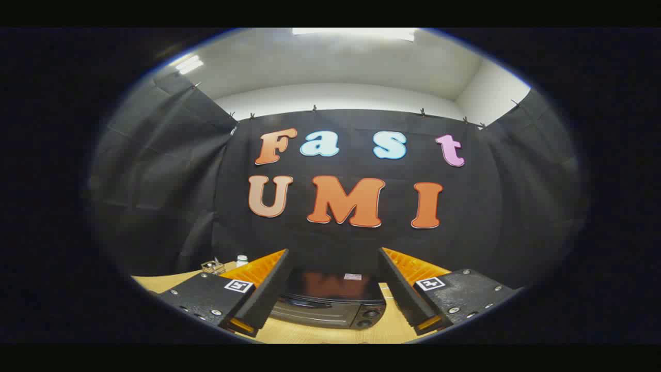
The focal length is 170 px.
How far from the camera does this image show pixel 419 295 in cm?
6.1

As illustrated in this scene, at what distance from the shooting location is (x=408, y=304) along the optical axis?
6.2 cm

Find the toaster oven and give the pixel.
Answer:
[330,304]

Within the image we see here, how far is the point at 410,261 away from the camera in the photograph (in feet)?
0.352

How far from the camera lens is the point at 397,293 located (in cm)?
8.2

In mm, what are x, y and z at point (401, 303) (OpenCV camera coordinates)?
(41, 80, 72)

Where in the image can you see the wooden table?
[164, 281]

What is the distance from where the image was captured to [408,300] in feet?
0.208

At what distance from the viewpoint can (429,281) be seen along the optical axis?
6.7 cm

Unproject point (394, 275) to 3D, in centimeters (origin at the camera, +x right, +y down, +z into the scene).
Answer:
(4.1, 6.9, 9.5)

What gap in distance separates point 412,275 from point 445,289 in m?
0.033

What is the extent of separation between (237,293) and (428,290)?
97 mm

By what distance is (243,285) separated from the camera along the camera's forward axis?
0.065m

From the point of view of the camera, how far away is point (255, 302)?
0.057m
